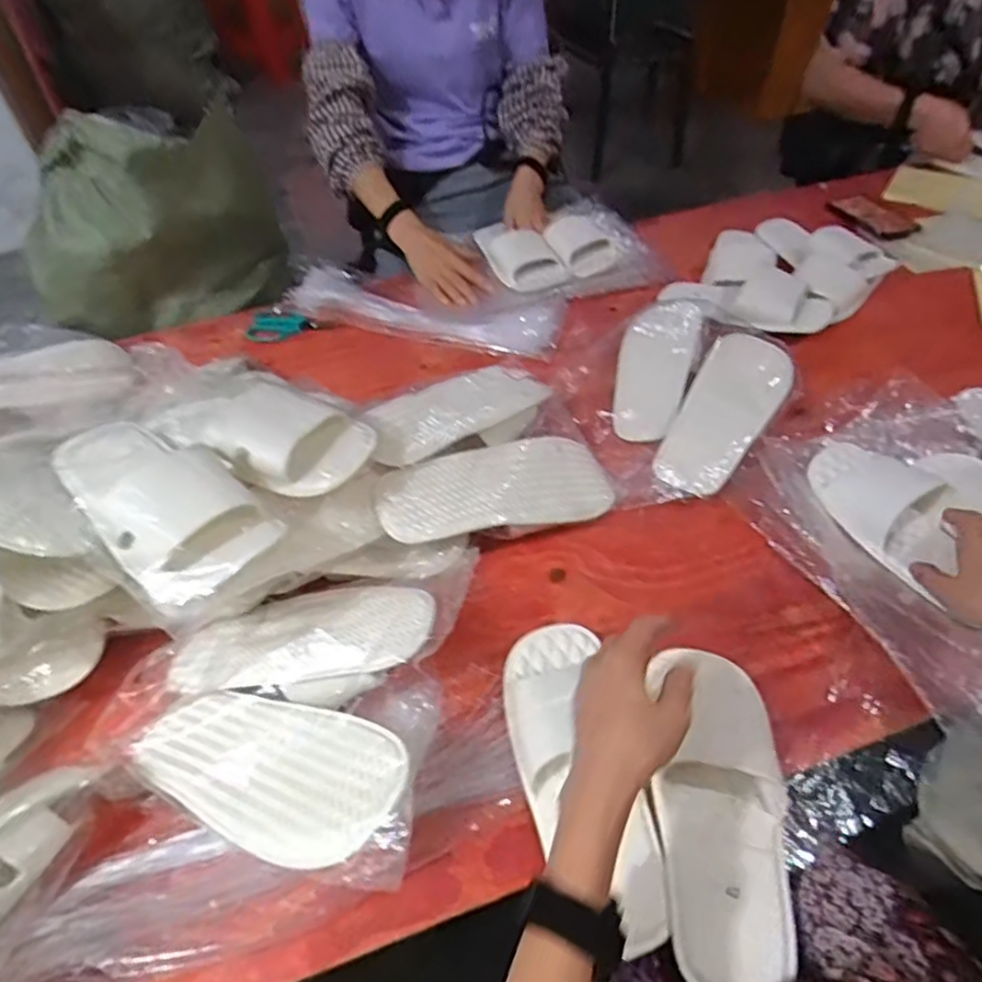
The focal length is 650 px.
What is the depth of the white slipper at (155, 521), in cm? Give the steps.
Opposite edges: (83, 432), (213, 595)
Real size parallel to the image plane ≈ 18.1 cm
Size in the image = √((213 − 83)² + (595 − 432)²) = 208 px
Distance = focal length × real size / size in the image = 650 × 18.1 / 208 = 56.6 cm
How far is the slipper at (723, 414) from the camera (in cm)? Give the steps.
Opposite edges: (768, 340), (683, 492)
Real size parallel to the image plane ≈ 20.8 cm
Size in the image = √((768 − 683)² + (492 − 340)²) = 174 px
Distance = focal length × real size / size in the image = 650 × 20.8 / 174 = 77.7 cm
